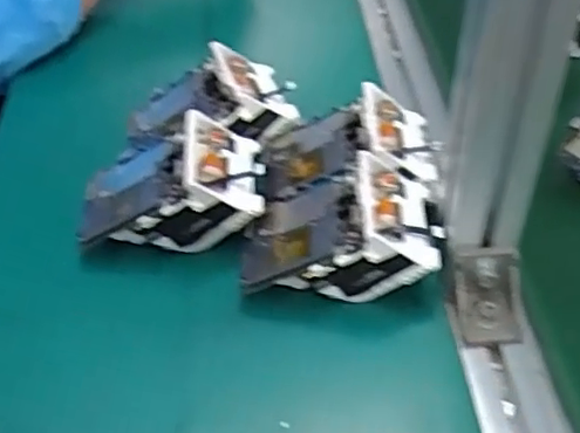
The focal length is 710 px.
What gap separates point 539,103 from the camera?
1.155 feet

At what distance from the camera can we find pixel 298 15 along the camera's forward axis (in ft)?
2.463

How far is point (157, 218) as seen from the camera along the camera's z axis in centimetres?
43.8

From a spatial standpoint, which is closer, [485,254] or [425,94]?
[485,254]

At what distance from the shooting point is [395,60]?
635 mm

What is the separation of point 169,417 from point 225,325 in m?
0.067

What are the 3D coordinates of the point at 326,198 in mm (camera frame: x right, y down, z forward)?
(22, -11, 437)

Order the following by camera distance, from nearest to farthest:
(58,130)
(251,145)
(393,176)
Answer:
(393,176)
(251,145)
(58,130)

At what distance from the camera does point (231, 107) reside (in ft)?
1.629

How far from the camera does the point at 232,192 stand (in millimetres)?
450

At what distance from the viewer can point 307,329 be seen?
420 millimetres

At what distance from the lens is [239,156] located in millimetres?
477

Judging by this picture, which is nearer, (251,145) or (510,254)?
(510,254)

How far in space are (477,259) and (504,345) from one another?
5.2 centimetres

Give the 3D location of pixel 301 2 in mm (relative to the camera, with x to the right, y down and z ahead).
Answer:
(13, -223, 754)

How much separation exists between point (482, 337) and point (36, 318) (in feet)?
0.923

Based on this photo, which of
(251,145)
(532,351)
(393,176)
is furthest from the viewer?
(251,145)

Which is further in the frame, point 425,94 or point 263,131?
point 425,94

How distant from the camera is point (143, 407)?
0.442 m

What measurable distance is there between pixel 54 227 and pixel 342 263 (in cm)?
24.8

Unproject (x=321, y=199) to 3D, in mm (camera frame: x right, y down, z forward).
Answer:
(20, -10, 438)

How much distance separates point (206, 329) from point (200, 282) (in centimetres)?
2.8
